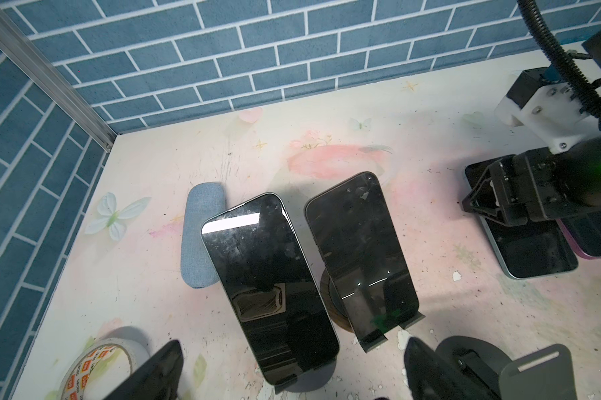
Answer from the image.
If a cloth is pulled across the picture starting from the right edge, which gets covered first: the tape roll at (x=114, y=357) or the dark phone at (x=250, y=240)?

The dark phone

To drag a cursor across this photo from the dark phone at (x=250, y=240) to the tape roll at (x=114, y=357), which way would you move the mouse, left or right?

Left

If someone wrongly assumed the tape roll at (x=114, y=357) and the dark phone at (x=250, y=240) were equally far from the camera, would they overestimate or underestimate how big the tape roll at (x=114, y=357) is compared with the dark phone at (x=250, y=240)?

Underestimate

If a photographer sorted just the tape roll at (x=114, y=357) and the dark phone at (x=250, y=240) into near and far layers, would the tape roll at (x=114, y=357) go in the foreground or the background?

The background

